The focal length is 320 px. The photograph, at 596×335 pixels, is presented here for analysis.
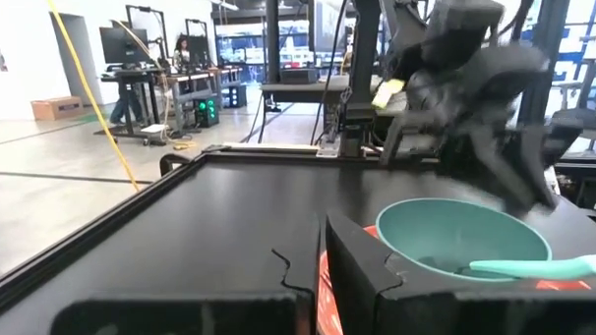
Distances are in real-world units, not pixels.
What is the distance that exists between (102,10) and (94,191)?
3.476 metres

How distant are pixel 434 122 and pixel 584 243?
0.327m

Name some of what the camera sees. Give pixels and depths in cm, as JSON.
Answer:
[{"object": "cardboard box", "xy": [57, 108], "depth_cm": 559.2}]

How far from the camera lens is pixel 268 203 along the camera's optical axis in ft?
1.896

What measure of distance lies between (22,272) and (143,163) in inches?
142.13

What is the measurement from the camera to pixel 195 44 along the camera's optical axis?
5092mm

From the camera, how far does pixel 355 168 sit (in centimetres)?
74.8

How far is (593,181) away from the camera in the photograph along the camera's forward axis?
0.692 metres

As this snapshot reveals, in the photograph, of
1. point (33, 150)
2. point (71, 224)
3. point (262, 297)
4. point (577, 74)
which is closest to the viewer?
point (262, 297)

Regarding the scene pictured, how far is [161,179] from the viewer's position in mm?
664

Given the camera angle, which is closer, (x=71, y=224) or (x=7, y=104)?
(x=71, y=224)

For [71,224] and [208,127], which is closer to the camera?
[71,224]

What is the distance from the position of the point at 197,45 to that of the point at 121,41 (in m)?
1.135

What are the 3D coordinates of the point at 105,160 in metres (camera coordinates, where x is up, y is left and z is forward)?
(0.084, 2.374, 3.878)

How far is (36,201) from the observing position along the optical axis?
9.127 feet

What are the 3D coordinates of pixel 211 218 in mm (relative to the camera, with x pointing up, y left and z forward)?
(-85, 144, 528)

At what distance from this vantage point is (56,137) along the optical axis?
4986 mm

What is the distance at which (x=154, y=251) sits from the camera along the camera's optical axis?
43.9 centimetres
